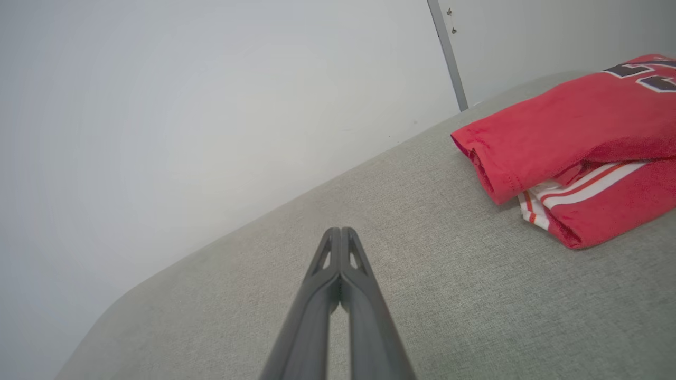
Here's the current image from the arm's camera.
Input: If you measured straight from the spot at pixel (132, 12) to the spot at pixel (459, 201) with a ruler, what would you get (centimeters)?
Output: 63.2
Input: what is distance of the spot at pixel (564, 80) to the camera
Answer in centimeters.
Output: 35.1
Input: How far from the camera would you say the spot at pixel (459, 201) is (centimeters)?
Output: 25.2
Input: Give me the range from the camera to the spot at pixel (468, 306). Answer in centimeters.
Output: 18.0
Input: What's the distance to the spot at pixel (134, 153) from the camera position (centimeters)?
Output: 56.7
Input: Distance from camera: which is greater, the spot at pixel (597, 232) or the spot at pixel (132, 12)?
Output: spot at pixel (132, 12)
